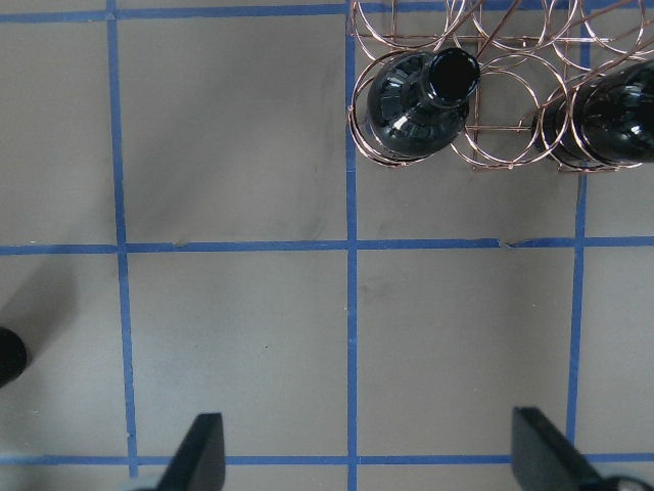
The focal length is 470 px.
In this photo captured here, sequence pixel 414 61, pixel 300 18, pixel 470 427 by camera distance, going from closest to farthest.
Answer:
pixel 414 61, pixel 300 18, pixel 470 427

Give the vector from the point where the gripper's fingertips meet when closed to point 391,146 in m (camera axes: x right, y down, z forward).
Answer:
(0.031, -0.128, 0.177)

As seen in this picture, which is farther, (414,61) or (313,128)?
(313,128)

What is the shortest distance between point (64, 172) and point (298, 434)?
0.375 m

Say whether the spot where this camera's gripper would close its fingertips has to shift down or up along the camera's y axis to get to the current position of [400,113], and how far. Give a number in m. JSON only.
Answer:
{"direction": "up", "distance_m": 0.145}

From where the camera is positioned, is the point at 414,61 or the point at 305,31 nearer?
the point at 414,61

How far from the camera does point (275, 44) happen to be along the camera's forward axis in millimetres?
478

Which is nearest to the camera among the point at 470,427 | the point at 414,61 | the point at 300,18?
the point at 414,61

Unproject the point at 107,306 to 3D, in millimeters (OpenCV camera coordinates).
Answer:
(-243, 69, 509)

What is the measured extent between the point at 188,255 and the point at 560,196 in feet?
1.291

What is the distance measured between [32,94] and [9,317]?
24.0 centimetres

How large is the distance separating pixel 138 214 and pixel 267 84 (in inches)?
7.53

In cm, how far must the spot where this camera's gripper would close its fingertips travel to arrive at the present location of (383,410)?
37.8

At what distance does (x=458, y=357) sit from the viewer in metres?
0.507

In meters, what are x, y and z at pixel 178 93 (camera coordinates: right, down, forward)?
(-0.159, -0.153, 0.485)

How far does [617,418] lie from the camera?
0.511m

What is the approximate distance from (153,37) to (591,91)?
16.11 inches

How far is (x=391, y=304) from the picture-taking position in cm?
50.3

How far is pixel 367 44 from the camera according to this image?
18.78 inches

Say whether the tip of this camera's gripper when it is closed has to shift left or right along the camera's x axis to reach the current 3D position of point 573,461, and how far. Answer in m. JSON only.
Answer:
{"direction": "right", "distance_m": 0.047}

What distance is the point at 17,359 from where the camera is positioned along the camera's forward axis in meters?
0.498

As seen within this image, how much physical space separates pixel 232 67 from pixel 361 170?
0.551 ft

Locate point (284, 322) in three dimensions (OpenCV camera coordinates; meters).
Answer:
(-0.052, 0.086, 0.507)

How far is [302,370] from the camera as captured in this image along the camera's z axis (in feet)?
1.680

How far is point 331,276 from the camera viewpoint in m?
0.501

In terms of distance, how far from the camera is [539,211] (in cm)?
49.0
